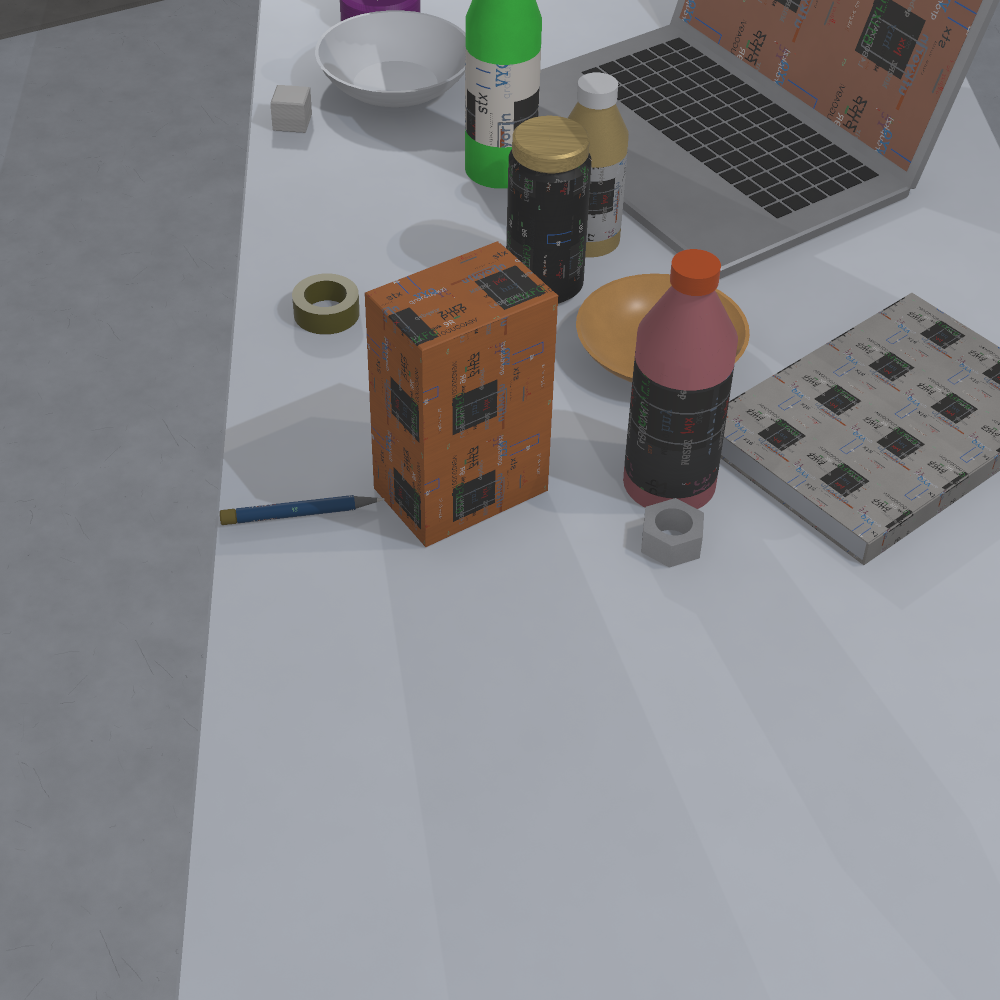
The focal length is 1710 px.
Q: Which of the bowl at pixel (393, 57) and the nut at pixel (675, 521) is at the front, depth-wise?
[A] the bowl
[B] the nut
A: B
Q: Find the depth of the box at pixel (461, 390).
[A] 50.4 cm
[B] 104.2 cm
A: B
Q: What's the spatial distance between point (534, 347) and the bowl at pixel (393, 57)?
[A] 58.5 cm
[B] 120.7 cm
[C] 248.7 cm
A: A
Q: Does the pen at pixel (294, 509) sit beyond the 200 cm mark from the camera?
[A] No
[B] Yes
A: A
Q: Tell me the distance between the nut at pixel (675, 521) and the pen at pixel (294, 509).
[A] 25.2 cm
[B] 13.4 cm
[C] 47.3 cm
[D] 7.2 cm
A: A
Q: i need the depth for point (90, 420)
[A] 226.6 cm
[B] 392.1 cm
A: A
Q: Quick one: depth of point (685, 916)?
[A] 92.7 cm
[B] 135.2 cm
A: A
